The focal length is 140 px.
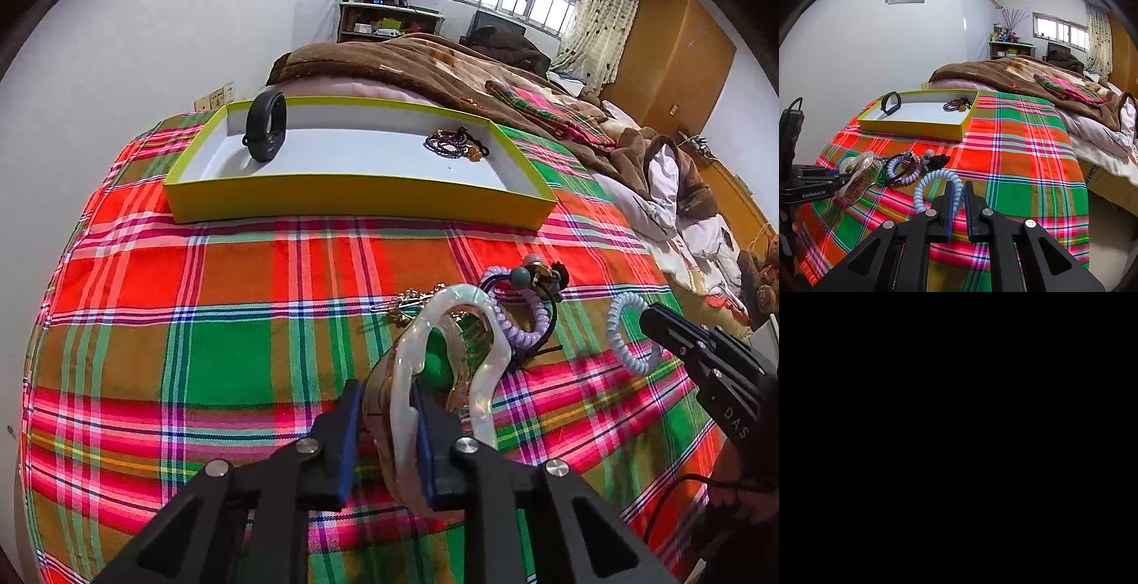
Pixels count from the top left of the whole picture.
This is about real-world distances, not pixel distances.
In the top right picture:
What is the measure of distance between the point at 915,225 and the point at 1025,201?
0.13 metres

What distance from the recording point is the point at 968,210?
8.3 cm

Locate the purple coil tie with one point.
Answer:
(905, 170)

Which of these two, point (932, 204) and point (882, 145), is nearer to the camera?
point (932, 204)

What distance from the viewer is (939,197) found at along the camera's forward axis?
0.10m

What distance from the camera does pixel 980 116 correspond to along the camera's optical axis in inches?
10.86

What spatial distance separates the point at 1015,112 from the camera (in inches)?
10.92

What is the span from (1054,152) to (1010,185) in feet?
0.34

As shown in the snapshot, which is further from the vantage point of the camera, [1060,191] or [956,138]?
[956,138]

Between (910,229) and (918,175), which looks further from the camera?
(918,175)

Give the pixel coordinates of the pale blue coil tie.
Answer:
(936, 179)

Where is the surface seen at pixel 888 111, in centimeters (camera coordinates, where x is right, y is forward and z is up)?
(-18.3, 32.1, 10.3)

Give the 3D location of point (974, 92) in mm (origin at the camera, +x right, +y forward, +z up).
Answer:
(39, 303, 137)

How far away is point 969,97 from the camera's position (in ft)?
1.02

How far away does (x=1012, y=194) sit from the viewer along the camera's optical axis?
0.15 m

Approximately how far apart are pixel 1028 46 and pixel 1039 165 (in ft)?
7.43

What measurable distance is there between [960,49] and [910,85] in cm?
82.5

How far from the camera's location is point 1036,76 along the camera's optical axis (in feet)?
1.91

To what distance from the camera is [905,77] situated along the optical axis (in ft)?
3.35
